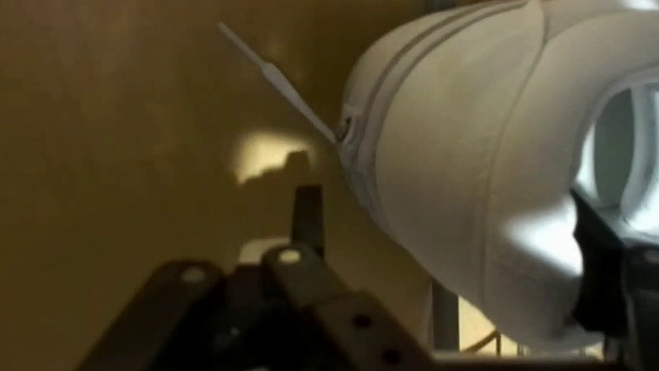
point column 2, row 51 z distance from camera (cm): 18.0
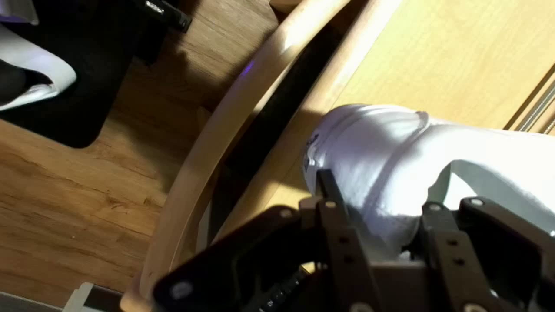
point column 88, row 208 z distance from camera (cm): 114.3
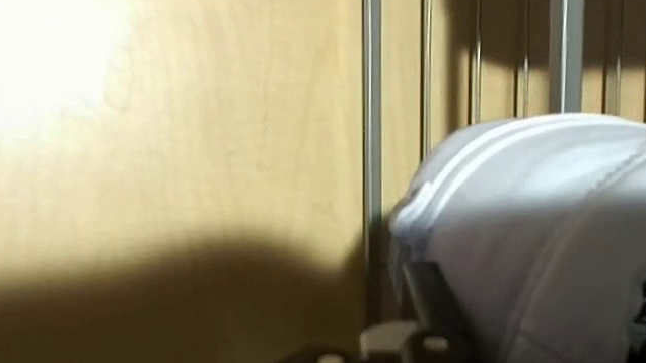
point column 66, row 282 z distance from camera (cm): 41.7
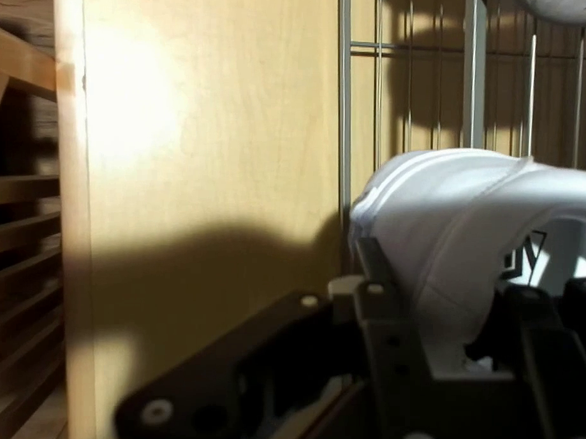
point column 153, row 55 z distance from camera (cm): 41.3
